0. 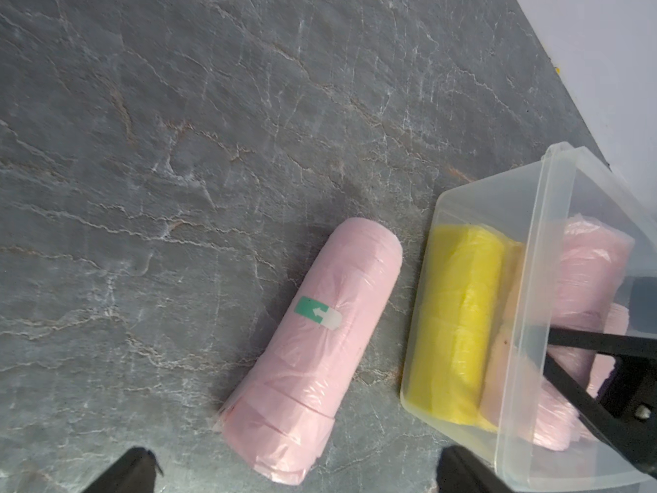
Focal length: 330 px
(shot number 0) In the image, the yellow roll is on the right.
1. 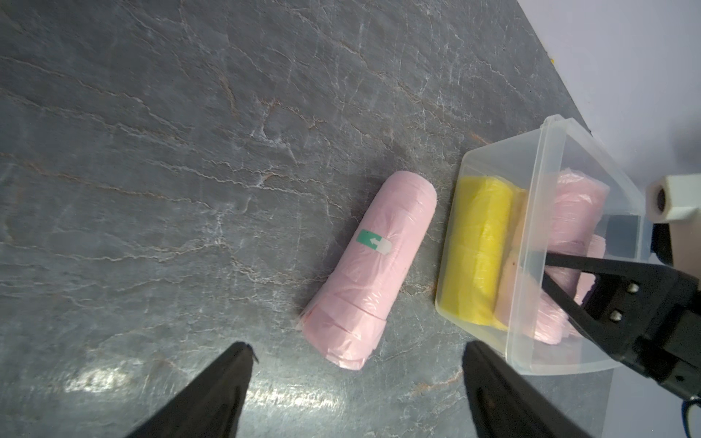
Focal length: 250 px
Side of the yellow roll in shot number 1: right.
